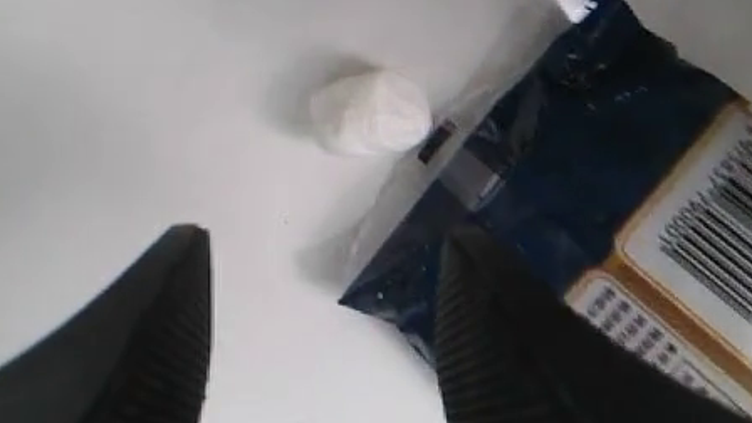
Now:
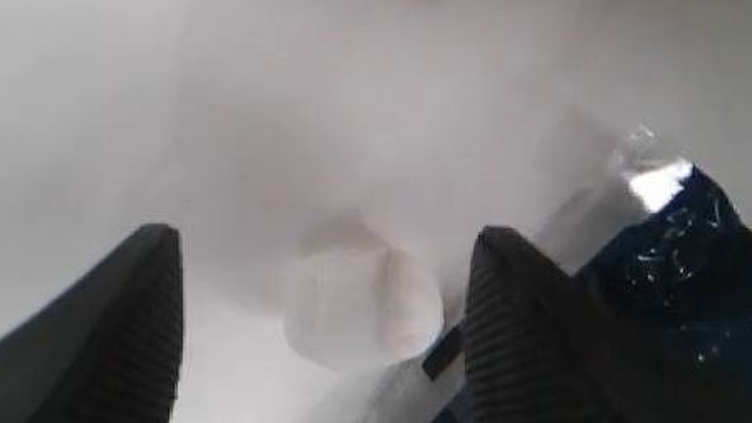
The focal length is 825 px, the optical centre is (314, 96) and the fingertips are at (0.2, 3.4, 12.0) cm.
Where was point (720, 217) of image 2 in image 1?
[626, 23]
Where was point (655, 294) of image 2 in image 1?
[580, 81]
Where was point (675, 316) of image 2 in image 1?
[594, 94]
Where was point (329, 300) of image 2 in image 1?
[345, 113]
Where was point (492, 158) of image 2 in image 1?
out of view
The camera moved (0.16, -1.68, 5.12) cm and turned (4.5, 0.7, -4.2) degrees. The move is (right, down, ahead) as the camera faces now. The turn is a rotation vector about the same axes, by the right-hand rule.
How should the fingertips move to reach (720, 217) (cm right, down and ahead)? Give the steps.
Same point in image 1: (626, 23)
Lens distortion: small
Without the rotation = (626, 23) rotated by (-4.5, -0.7, 4.2) degrees = (616, 111)
Shift in y = 111 - 217 = -106 px
Pixels from centre = 111 - 96 = 15 px
Depth = (focal length * move down - pixels from centre * move ahead) / shift = (825 * (-1.68) - 15 * 5.12) / (-106) = (-1386 - 76.8) / (-106) = -1462.8 / (-106) = 13.8 cm
Right of the camera = (x - centre x) * depth / focal length = (720 - 314) * 13.8 / 825 = 6.8 cm
Down from the camera = (y - centre y) * depth / focal length = (217 - 96) * 13.8 / 825 = 2.0 cm
Offset = (right, down, depth) - fingertips = (6.8, 2.0, 13.8) - (0.2, 3.4, 12.0) = (6.6, -1.4, 1.8) cm
Between the fingers? no
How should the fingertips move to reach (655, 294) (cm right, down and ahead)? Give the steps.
Same point in image 1: (580, 81)
Lens distortion: small
Without the rotation = (580, 81) rotated by (-4.5, -0.7, 4.2) degrees = (568, 165)
Shift in y = 165 - 294 = -129 px
Pixels from centre = 165 - 96 = 69 px
Depth = (focal length * move down - pixels from centre * move ahead) / shift = (825 * (-1.68) - 69 * 5.12) / (-129) = (-1386 - 353.28) / (-129) = -1739.28 / (-129) = 13.5 cm
Right of the camera = (x - centre x) * depth / focal length = (655 - 314) * 13.5 / 825 = 5.6 cm
Down from the camera = (y - centre y) * depth / focal length = (294 - 96) * 13.5 / 825 = 3.2 cm
Offset = (right, down, depth) - fingertips = (5.6, 3.2, 13.5) - (0.2, 3.4, 12.0) = (5.4, -0.2, 1.5) cm
Between the fingers? no
